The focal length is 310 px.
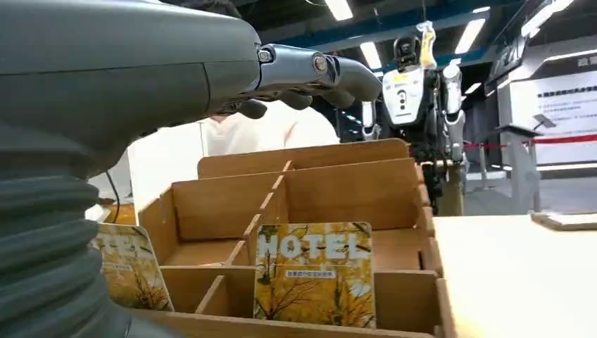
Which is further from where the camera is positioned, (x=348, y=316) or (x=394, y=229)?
(x=394, y=229)

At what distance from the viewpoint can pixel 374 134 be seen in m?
1.950

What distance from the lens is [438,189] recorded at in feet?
6.013

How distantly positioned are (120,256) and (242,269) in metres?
0.054

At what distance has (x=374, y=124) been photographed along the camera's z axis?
195.1cm

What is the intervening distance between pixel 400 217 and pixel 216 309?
148 mm

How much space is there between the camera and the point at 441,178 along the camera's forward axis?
6.221ft

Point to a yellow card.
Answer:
[315,274]

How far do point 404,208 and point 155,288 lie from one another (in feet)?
0.565

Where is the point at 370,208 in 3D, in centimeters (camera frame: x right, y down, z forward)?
(5.6, 2.9, 23.3)

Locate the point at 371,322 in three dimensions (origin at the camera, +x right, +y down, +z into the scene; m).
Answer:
(0.031, 0.063, 0.126)

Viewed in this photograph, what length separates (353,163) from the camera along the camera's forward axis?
230 mm

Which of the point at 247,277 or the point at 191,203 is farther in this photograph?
the point at 191,203

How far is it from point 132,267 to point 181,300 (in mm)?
36

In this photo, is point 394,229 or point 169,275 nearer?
point 169,275

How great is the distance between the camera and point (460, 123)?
5.765 feet

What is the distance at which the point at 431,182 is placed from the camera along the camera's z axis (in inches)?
72.52

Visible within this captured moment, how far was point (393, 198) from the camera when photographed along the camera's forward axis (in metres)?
0.229
